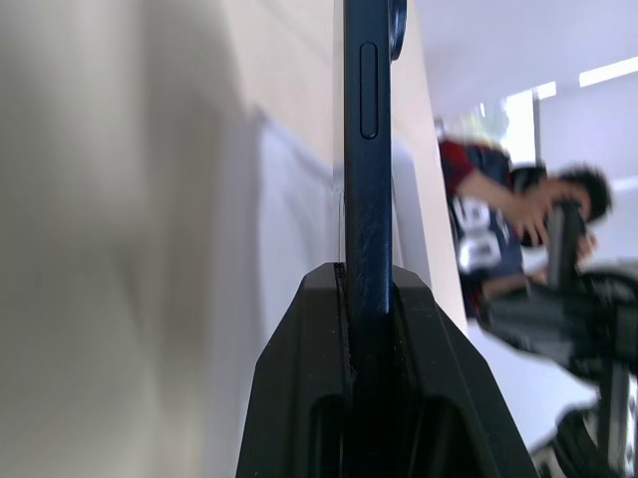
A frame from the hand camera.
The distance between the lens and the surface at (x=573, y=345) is 162 millimeters.
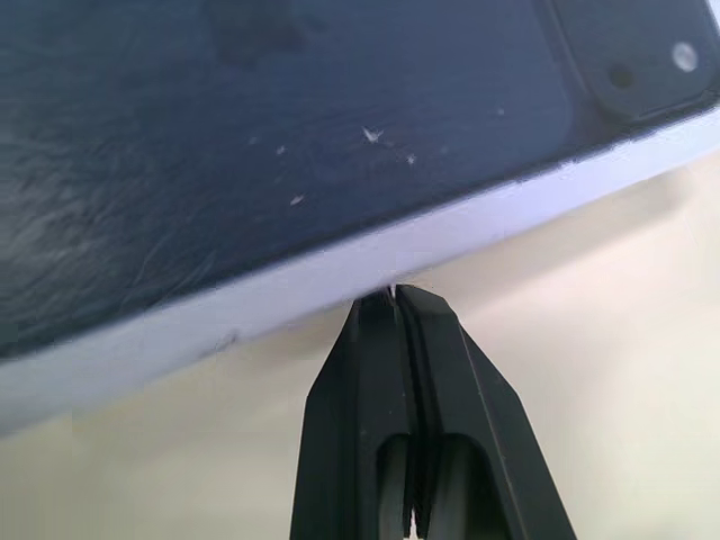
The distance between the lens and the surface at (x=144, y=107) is 71 millimeters.
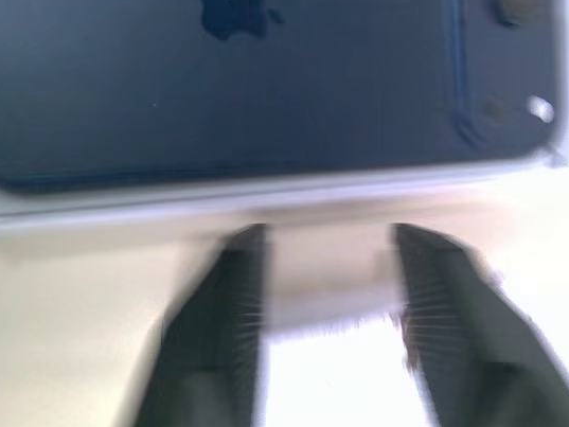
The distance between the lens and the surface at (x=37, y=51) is 80 millimeters.
